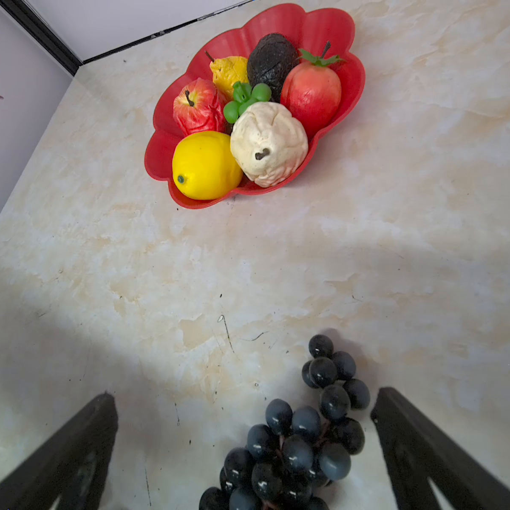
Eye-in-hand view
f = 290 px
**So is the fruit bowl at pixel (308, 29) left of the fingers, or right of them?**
Right for the fruit bowl at pixel (308, 29).

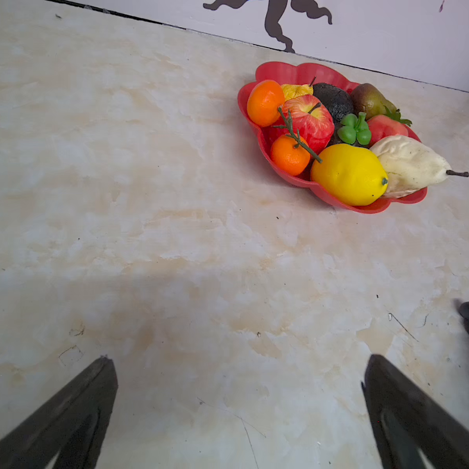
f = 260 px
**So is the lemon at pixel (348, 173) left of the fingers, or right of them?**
Right for the lemon at pixel (348, 173).

